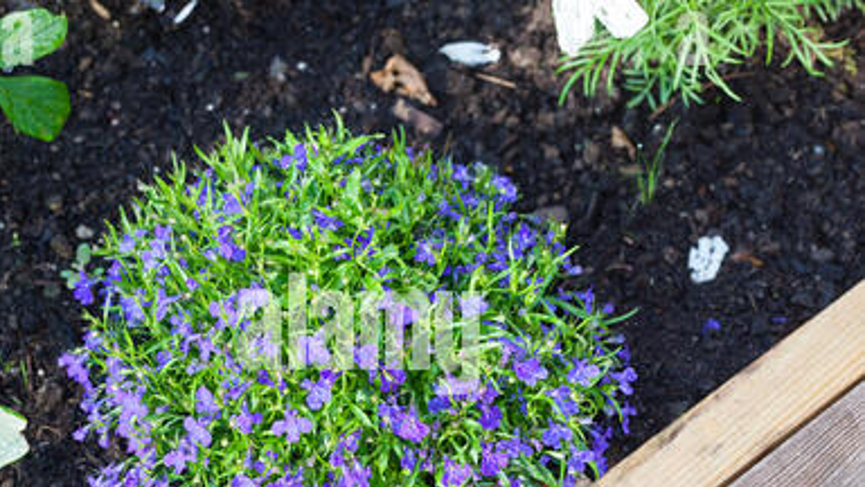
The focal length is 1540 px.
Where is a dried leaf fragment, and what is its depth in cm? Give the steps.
Pixel: (402, 80)
Opposite edges: (381, 68), (433, 98)
Apparent span = √((433 − 381)² + (98 − 68)²) = 60 px
Physical span ≈ 2.9 cm
Depth = focal length × physical span / apparent span = 1540 × 2.9 / 60 = 74.4 cm
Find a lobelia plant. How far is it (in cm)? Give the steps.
Pixel: (327, 384)
Opposite edges: (61, 361), (634, 375)
Apparent span = √((634 − 61)² + (375 − 361)²) = 573 px
Physical span ≈ 22.0 cm
Depth = focal length × physical span / apparent span = 1540 × 22.0 / 573 = 59.1 cm
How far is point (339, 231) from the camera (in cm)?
58.8
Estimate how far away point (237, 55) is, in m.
0.751
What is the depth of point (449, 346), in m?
0.568
